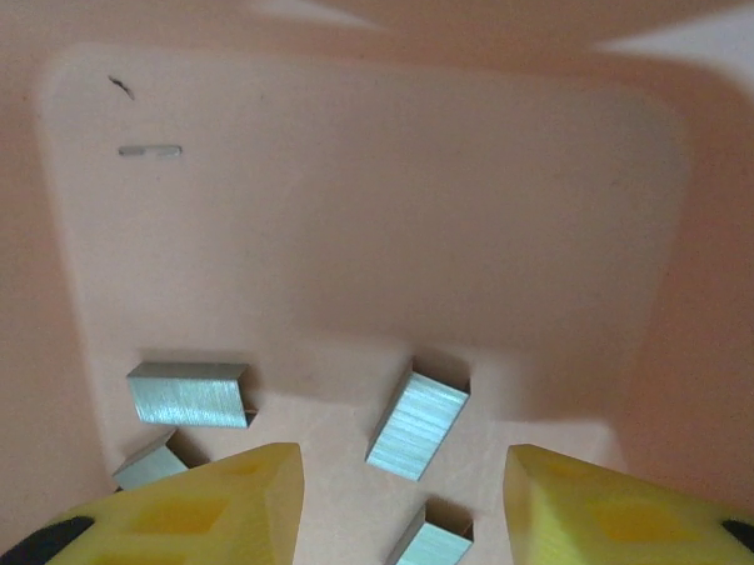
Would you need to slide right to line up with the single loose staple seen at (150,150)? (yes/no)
No
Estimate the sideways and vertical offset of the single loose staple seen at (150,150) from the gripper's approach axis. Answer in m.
0.047 meters to the left / 0.055 meters up
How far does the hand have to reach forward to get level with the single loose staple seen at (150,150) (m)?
0.023 meters
